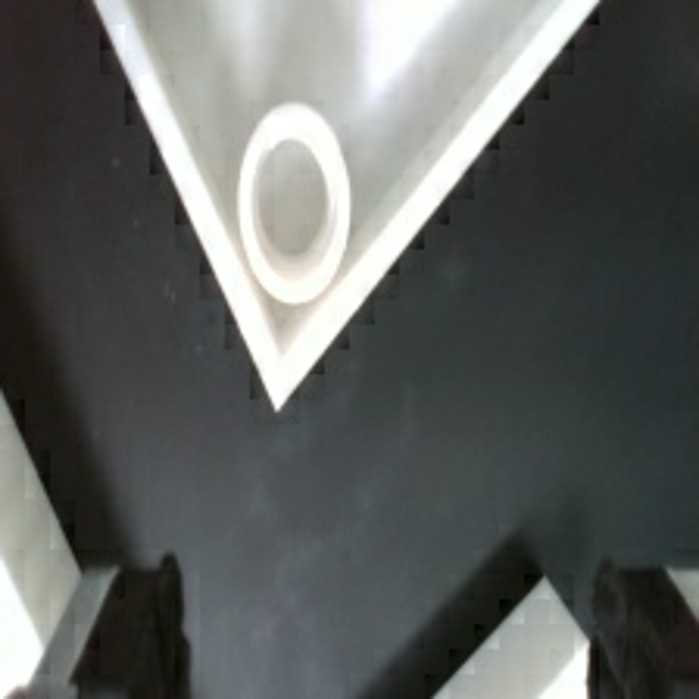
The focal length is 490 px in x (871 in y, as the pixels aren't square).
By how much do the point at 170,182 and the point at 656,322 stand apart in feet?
0.631

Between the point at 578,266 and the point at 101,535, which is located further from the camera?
the point at 578,266

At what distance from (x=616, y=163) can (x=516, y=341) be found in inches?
2.15

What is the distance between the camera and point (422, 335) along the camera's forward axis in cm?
18.6

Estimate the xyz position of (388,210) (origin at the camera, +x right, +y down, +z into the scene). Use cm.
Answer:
(1.1, -2.4, 15.6)

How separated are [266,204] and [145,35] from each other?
0.045 metres

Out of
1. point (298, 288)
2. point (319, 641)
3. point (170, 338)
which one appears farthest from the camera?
point (319, 641)

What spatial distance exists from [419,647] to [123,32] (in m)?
0.161

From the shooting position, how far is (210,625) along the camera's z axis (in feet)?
0.596

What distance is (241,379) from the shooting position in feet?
0.574

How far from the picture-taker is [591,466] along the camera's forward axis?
20.7cm

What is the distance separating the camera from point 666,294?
0.671ft

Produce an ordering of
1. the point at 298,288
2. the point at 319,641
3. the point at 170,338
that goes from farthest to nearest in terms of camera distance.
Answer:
1. the point at 319,641
2. the point at 170,338
3. the point at 298,288

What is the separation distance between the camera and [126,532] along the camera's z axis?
17.3 cm

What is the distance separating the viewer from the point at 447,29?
0.169m

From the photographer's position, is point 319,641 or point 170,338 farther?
point 319,641

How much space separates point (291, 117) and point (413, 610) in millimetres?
121

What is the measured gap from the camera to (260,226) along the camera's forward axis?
0.515 feet

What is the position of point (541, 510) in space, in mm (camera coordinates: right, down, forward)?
(78, 39, 205)

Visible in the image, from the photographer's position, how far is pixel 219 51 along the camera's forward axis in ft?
0.514

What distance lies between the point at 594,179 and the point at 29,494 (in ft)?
0.689

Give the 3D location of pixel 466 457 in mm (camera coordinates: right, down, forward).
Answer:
(44, 25, 196)

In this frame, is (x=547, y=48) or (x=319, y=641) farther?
(x=319, y=641)
